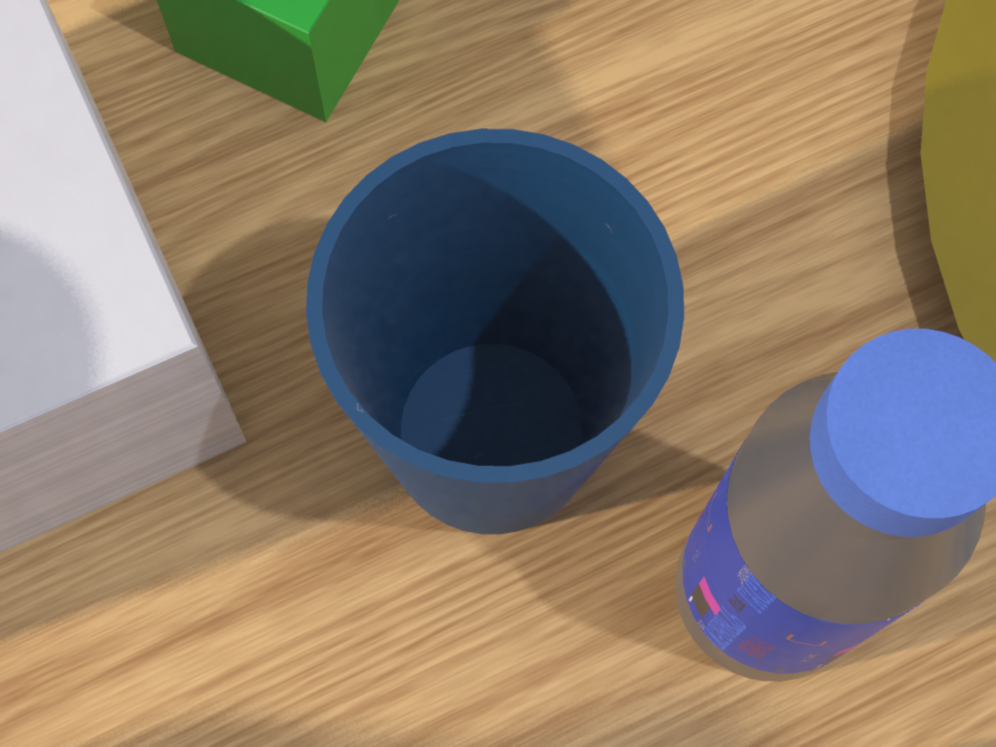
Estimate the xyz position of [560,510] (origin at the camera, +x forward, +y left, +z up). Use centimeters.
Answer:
(37.6, -1.5, -3.2)

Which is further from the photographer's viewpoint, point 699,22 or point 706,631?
point 699,22

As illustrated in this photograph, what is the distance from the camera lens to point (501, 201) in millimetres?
325

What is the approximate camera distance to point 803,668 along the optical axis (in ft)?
1.128

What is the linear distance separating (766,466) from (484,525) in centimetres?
9.9

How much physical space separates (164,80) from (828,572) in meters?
0.229

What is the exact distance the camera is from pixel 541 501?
12.78 inches

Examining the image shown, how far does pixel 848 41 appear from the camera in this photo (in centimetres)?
41.6

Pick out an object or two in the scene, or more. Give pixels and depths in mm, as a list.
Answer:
- bottle (843, 507): 249 mm

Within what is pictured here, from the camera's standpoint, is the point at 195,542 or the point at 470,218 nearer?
the point at 470,218

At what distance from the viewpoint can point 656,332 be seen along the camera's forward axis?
0.997 feet

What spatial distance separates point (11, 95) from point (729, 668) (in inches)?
7.91

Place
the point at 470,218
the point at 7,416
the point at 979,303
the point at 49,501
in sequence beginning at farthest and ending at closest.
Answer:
the point at 979,303, the point at 49,501, the point at 470,218, the point at 7,416

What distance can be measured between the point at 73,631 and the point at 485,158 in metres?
0.150

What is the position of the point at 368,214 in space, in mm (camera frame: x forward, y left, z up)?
(306, 25, 31)

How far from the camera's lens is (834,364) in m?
0.388

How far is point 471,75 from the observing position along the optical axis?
0.412 m

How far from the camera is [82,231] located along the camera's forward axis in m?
0.320
